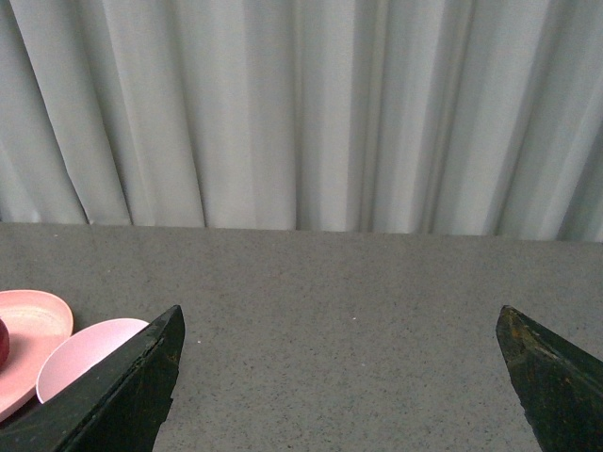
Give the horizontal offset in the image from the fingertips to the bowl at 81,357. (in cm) left 25.9 centimetres
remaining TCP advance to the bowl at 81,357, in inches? 8.5 inches
